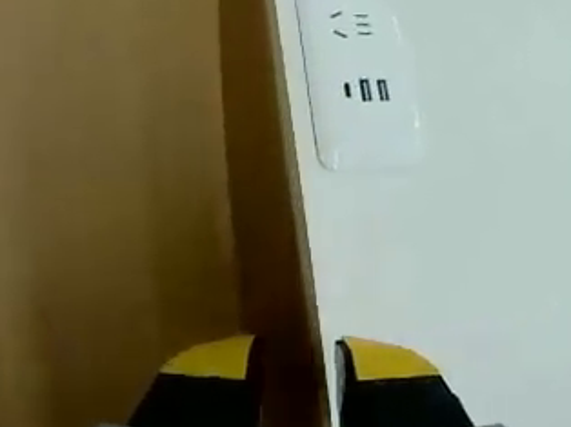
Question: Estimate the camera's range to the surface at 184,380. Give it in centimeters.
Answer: 8.8 cm

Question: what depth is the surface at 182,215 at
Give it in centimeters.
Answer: 14.2 cm

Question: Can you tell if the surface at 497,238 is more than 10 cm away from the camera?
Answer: yes

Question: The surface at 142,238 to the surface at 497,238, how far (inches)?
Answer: 7.1 in

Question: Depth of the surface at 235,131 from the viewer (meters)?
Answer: 0.145 m

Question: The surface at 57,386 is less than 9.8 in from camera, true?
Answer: yes

